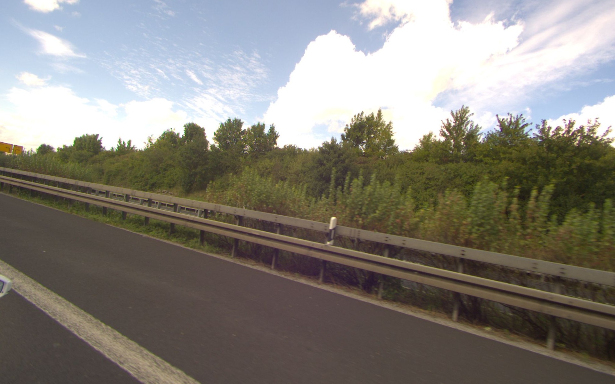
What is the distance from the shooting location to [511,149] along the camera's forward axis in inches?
926

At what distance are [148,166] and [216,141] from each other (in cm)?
1209

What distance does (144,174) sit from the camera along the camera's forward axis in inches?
2126

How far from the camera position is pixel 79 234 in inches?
299

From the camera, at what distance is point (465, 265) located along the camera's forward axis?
6309 mm

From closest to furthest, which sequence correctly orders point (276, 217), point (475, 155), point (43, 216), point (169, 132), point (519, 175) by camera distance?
point (276, 217) < point (43, 216) < point (519, 175) < point (475, 155) < point (169, 132)

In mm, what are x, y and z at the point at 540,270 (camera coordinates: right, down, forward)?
(3512, 1014, 4785)

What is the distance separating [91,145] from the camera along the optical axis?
247ft

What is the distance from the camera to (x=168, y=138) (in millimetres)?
57313

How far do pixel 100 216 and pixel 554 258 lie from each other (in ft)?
43.3

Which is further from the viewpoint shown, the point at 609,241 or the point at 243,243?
the point at 243,243

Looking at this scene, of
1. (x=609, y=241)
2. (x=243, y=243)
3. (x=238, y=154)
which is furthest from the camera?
(x=238, y=154)

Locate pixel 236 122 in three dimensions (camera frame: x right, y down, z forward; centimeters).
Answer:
(-1138, -1176, 4938)

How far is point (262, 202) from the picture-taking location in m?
8.00

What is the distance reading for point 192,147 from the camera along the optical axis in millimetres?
43221

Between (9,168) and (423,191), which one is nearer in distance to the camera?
(9,168)

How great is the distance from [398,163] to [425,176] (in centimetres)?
573

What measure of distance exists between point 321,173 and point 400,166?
8183 millimetres

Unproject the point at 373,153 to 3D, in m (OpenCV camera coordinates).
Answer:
(7.09, -4.98, 34.95)

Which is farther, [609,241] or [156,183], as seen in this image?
[156,183]

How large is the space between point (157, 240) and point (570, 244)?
30.4 ft

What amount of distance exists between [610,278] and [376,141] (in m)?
32.4

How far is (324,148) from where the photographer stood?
31.0 m
